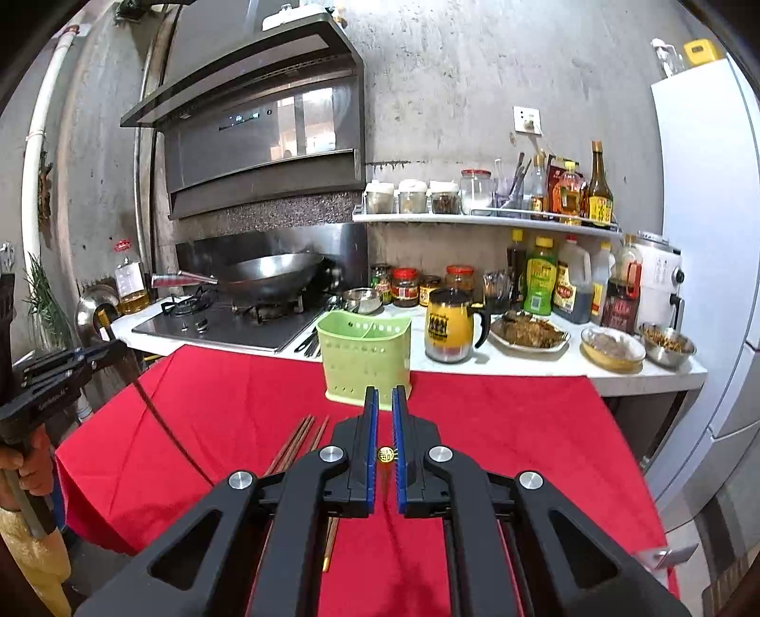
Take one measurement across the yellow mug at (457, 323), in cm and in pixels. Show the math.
Real size ≈ 14.7 cm
Edge pixels: (453, 362), (461, 290)
Size in pixels = √((461 − 453)² + (362 − 290)²) = 72 px
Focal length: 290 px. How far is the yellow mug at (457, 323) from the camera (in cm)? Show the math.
Depth = focal length × real size ÷ size in pixels = 290 × 14.7 ÷ 72 = 59.2 cm
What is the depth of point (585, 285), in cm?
71.5
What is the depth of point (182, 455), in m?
0.336
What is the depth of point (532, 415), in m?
0.416
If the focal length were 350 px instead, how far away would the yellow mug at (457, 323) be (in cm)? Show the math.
Depth = focal length × real size ÷ size in pixels = 350 × 14.7 ÷ 72 = 71.5 cm
